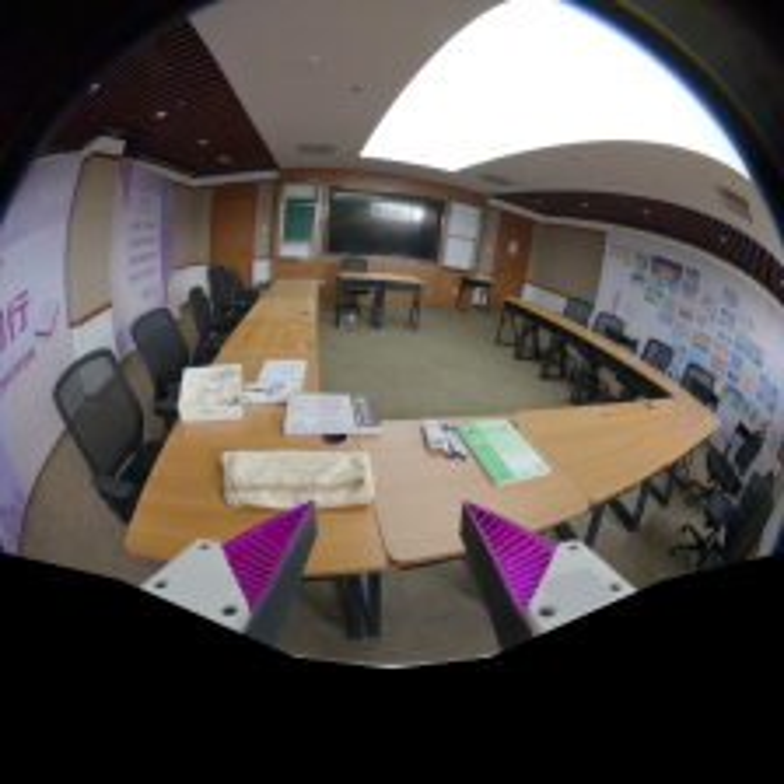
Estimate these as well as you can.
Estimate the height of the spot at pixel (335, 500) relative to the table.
Its height is 1.6 centimeters.
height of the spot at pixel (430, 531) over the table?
Its height is 0.0 centimeters.
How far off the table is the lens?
The camera is at 53.9 centimeters.
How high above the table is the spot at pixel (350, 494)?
It's 2.7 centimeters up.
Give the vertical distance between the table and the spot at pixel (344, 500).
Its height is 1.8 centimeters.
